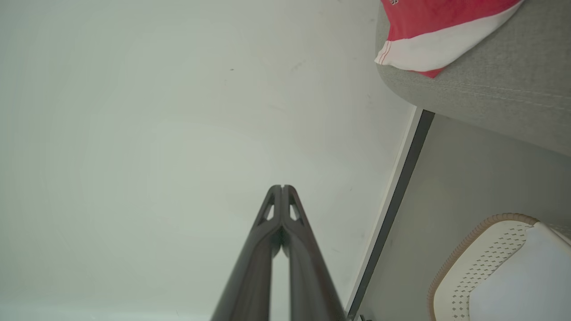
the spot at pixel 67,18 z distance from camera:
50 centimeters
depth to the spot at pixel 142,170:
67 centimeters
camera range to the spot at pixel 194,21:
51 centimeters
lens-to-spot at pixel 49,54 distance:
53 centimeters
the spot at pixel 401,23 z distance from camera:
22 centimeters
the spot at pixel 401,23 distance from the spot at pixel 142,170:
73 centimeters
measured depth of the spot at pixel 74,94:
57 centimeters
